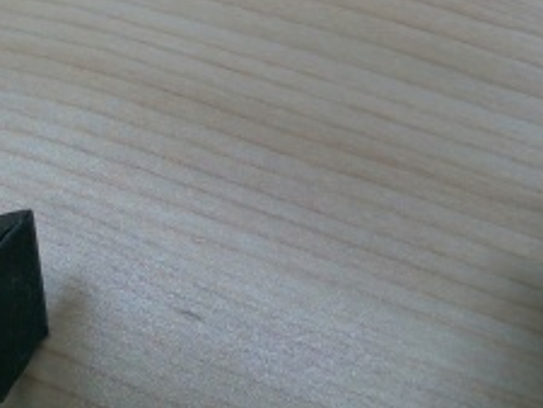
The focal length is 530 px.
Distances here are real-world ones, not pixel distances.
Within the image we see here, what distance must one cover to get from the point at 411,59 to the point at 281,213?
5.1 cm

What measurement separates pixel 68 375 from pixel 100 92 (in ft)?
0.200

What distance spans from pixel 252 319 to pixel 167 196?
0.099ft

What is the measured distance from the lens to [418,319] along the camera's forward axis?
0.096 meters

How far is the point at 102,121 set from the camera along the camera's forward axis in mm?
113

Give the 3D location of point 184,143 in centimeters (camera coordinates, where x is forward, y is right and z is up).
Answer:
(11.1, -1.9, 1.3)

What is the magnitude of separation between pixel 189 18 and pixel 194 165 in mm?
42

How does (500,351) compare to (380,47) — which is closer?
(500,351)

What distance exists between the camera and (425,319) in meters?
0.096

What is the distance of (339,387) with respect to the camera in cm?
9.1

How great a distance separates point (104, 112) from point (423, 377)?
0.084m

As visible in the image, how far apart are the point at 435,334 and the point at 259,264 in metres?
0.034

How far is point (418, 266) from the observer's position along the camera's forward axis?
0.330 feet

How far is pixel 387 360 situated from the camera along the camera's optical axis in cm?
9.3

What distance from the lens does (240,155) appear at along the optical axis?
0.361ft

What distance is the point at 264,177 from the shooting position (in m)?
0.108

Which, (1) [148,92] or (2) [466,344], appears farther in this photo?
(1) [148,92]

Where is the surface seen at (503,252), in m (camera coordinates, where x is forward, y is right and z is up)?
(0.103, 0.044, -0.009)

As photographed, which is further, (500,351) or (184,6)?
(184,6)

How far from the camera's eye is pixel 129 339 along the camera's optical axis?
0.093 meters

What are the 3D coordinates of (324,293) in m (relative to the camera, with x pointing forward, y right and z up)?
(0.098, 0.010, -0.016)
